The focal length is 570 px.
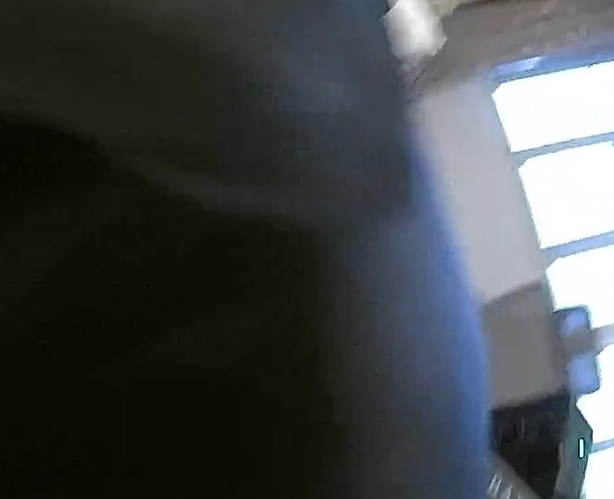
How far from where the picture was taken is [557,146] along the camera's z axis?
88.74 inches

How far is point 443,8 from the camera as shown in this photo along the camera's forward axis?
212.8 centimetres

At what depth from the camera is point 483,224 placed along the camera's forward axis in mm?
2259

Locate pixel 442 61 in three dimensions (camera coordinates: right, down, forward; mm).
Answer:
(550, -750, 2169)

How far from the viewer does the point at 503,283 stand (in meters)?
2.23

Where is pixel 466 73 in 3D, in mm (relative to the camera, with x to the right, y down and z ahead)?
(650, -711, 2181)

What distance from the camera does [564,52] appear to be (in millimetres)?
2122

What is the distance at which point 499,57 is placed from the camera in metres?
2.14

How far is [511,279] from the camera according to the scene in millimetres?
2227

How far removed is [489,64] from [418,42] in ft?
5.03

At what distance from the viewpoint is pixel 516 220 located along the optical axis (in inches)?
88.40

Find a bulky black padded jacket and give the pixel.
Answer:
[22, 262]
